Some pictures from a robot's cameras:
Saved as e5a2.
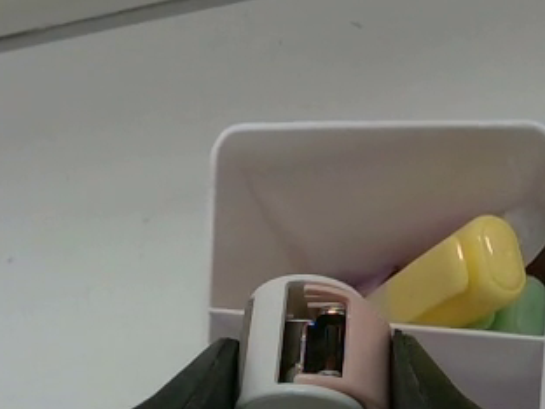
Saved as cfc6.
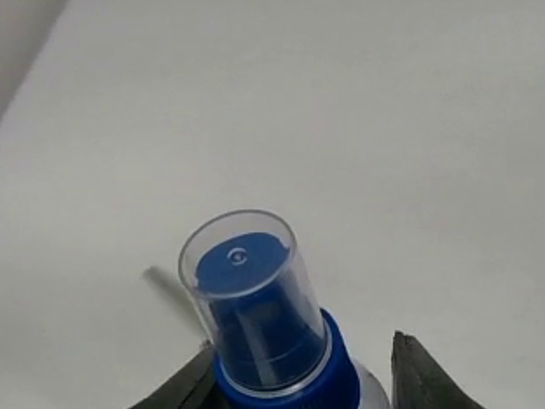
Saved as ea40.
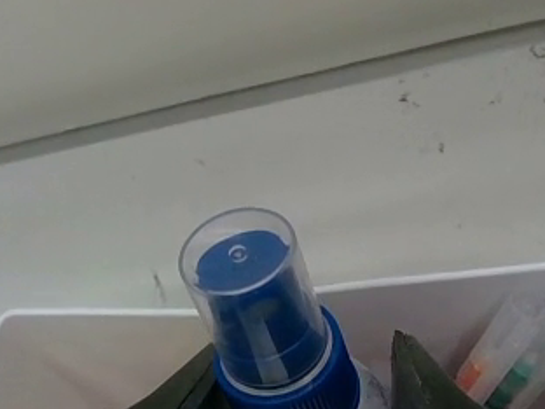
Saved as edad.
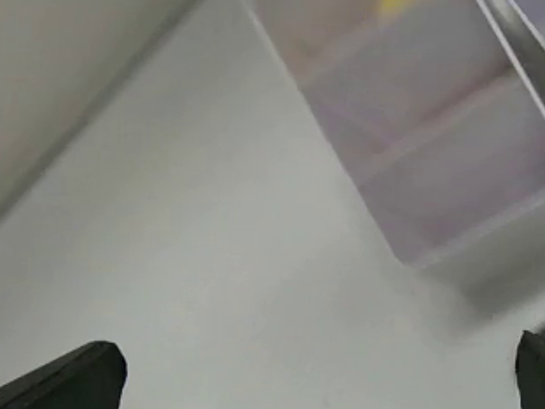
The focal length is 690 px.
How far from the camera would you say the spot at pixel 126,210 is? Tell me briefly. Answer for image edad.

Roughly 58.1 centimeters from the viewpoint.

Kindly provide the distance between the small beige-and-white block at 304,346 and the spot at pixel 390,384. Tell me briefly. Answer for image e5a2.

~1.9 centimeters

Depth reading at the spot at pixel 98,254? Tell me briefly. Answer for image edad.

About 58.9 centimeters from the camera.

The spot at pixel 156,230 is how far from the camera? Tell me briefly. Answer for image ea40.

Maybe 41.8 centimeters.

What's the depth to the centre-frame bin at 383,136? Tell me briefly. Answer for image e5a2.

Somewhere near 18.1 centimeters.

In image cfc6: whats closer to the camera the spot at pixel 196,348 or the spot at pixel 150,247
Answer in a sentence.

The spot at pixel 196,348 sits closer.

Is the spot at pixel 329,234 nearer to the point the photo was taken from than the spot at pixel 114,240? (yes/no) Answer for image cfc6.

yes

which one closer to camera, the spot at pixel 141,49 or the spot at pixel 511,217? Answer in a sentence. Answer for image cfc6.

The spot at pixel 511,217 is in front.

